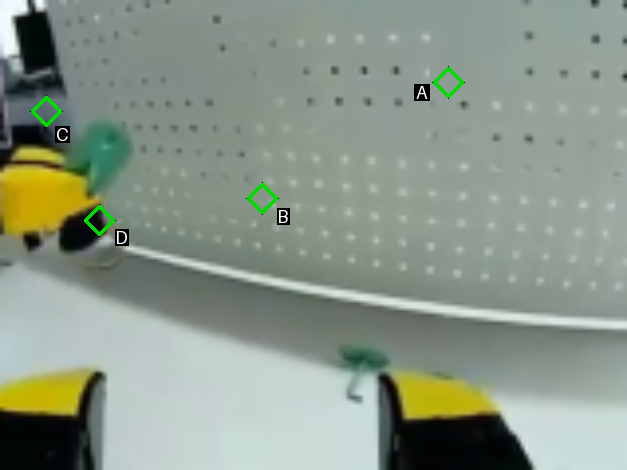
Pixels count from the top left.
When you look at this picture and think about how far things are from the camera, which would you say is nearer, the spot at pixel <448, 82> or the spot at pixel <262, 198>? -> Looks like the spot at pixel <448, 82>.
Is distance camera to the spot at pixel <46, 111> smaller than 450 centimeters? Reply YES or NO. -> YES
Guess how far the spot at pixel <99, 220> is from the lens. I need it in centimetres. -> 62.4 centimeters from the camera.
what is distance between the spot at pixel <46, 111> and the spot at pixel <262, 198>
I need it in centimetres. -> Roughly 244.0 centimeters in a straight line.
